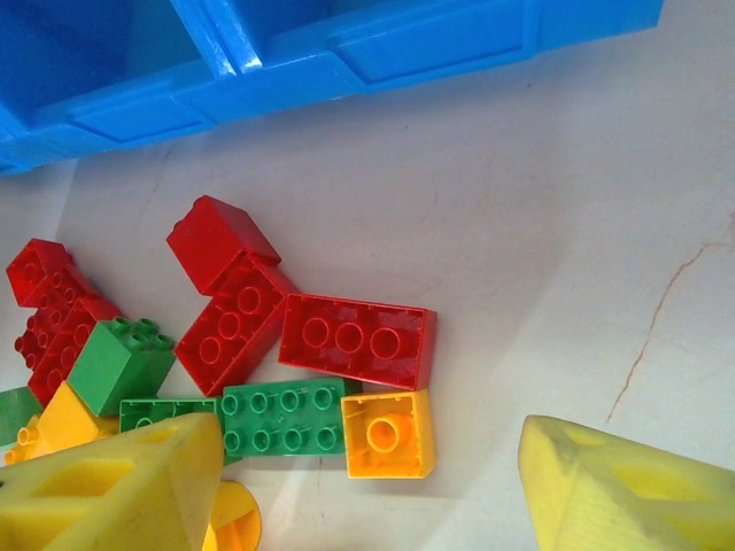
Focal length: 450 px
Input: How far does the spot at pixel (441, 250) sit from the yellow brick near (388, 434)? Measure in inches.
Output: Somewhere around 3.2 inches.
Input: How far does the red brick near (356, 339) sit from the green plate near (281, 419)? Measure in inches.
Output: Somewhere around 1.9 inches.
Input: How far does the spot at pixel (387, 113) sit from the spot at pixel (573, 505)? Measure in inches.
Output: Somewhere around 7.4 inches.
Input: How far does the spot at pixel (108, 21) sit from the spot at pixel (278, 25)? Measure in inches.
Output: Somewhere around 6.7 inches.
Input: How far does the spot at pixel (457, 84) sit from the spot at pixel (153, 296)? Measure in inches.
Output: Somewhere around 8.0 inches.
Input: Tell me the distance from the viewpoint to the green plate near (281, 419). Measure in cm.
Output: It's about 19.6 centimetres away.
